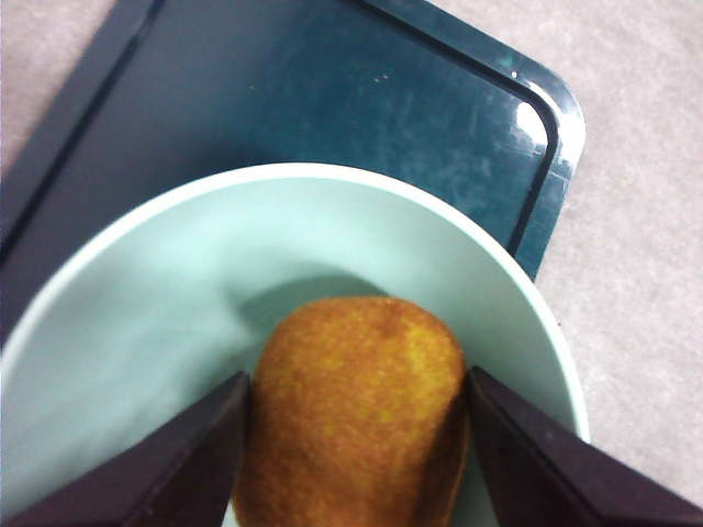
Work out how far the gripper fingertips are from the kiwi. Report lengths in cm. Answer in JSON.
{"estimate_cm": 2.2}
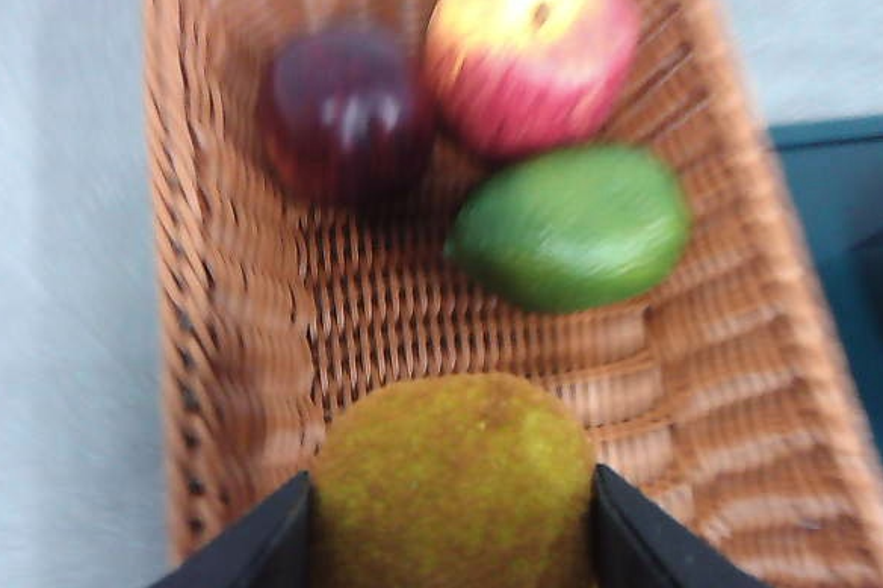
Work out how far the gripper fingertips are from the dark purple plum. Report lengths in cm. Answer in JSON.
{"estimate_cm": 13.5}
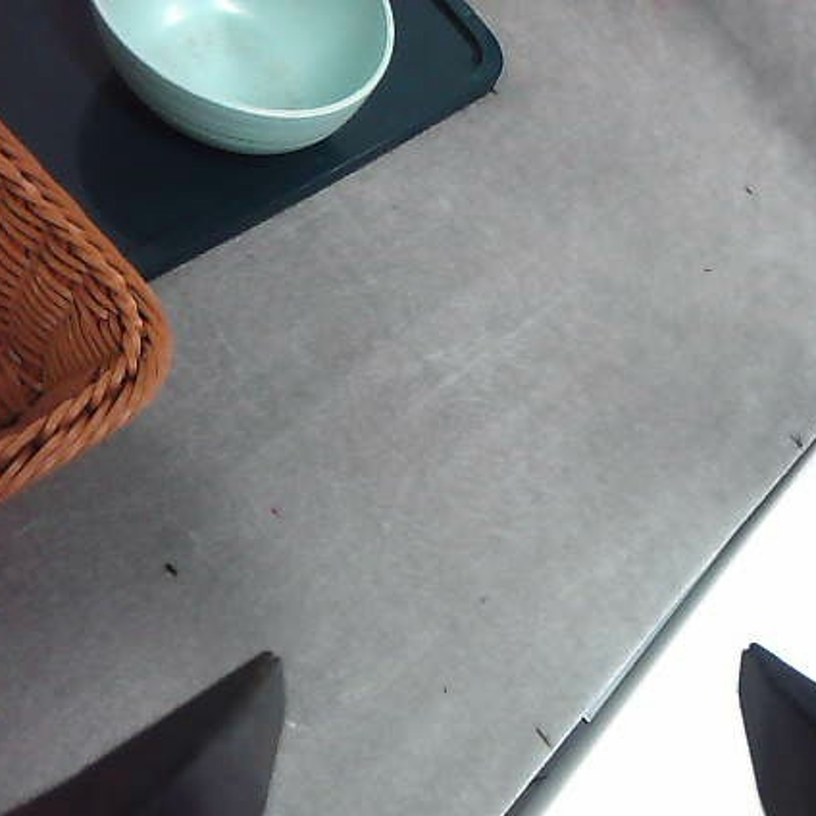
Work out how far the gripper fingertips are from the tray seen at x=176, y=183. Report lengths in cm. Answer in JSON.
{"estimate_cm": 32.1}
